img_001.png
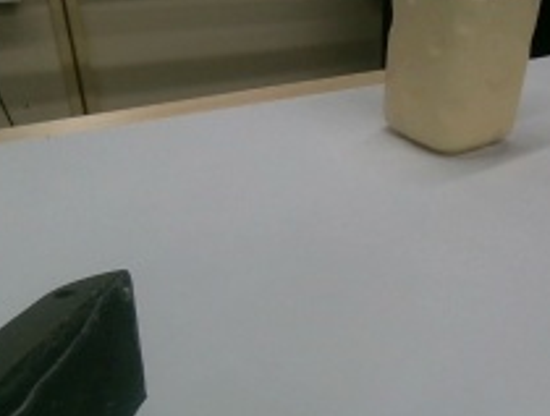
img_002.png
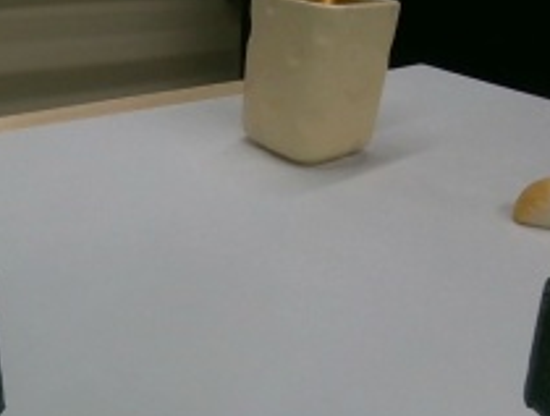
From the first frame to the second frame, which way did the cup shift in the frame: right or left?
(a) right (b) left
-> b
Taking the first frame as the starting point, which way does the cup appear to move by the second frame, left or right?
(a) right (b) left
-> b
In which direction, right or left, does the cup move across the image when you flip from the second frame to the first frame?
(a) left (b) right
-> b
